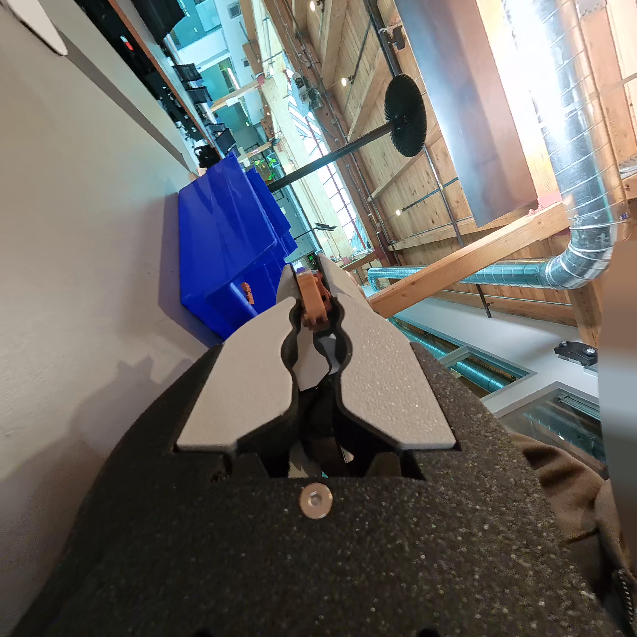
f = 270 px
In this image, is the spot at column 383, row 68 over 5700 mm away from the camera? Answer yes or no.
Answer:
no
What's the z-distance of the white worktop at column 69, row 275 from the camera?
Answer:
139 mm
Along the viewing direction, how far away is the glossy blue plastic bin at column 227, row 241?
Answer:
261 mm
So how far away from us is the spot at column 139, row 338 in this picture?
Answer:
167 mm
